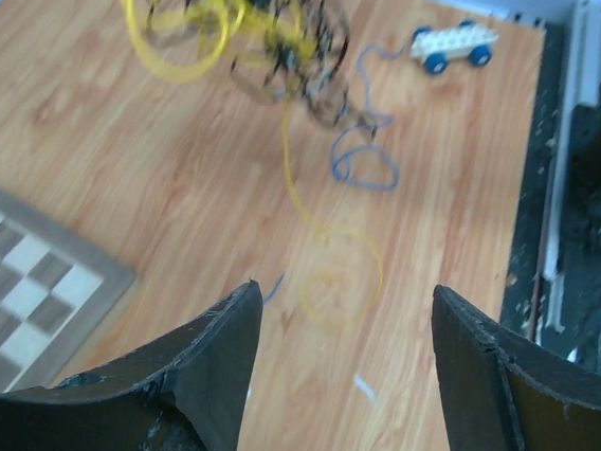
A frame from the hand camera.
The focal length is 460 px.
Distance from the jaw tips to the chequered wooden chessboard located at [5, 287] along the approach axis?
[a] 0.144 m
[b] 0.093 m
[a] 0.144 m
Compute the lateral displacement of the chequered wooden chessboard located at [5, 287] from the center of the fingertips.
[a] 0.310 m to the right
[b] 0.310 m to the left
[b] 0.310 m to the left
